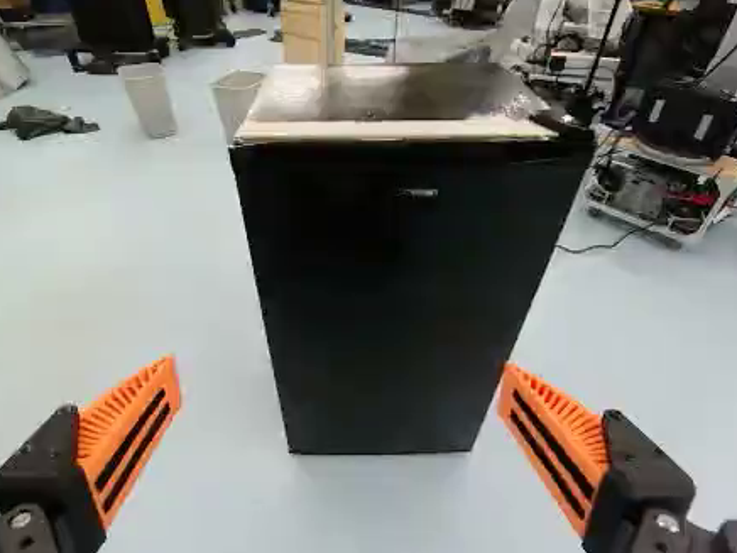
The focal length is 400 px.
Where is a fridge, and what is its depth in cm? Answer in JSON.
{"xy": [387, 301], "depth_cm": 68.3}
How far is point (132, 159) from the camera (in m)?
2.39
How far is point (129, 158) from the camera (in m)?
2.41
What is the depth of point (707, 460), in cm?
100.2
